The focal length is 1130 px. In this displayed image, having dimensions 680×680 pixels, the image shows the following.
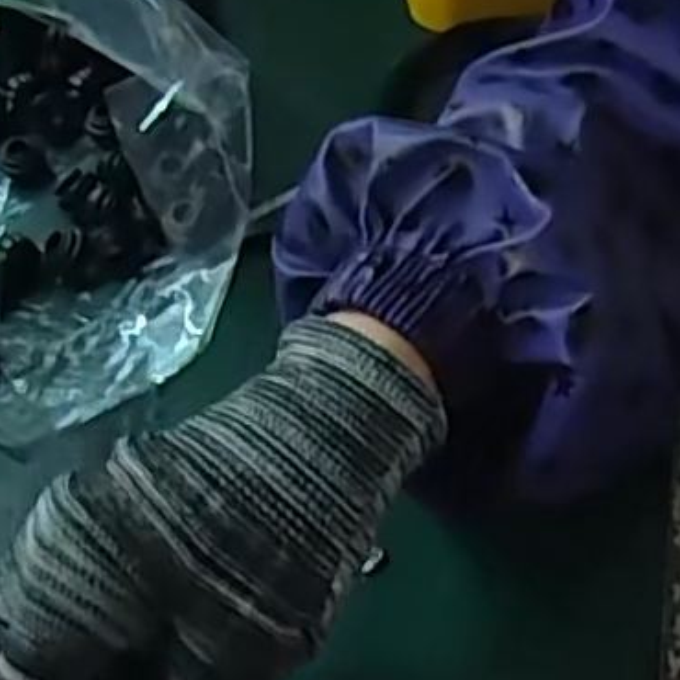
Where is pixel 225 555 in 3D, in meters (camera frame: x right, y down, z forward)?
(-0.023, 0.042, 0.225)

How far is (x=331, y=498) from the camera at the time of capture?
233 mm

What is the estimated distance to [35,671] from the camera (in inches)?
8.67

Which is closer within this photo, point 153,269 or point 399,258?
point 399,258

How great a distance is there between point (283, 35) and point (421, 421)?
0.267 m

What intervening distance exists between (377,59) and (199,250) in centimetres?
12.3

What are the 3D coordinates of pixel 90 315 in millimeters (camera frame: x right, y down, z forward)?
(-89, -9, 399)

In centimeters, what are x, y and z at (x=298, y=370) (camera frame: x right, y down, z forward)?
(-0.9, 0.6, 25.1)

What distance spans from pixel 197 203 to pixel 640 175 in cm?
17.5

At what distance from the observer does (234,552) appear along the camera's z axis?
22.6 cm

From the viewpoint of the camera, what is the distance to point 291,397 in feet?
0.800

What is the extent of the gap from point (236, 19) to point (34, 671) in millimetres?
322

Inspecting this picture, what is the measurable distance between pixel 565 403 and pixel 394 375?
40 mm

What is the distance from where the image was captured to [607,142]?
0.903 ft

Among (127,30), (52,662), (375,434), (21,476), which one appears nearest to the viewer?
(52,662)

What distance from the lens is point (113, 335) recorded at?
15.44 inches

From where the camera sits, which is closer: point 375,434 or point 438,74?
point 375,434

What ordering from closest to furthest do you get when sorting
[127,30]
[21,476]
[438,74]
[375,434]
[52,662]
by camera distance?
1. [52,662]
2. [375,434]
3. [21,476]
4. [127,30]
5. [438,74]

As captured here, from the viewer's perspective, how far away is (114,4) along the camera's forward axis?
413 mm

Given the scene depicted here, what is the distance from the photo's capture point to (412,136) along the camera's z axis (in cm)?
26.6

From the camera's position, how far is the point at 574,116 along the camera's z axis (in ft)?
0.903

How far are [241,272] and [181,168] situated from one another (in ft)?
0.164

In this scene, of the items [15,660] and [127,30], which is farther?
[127,30]
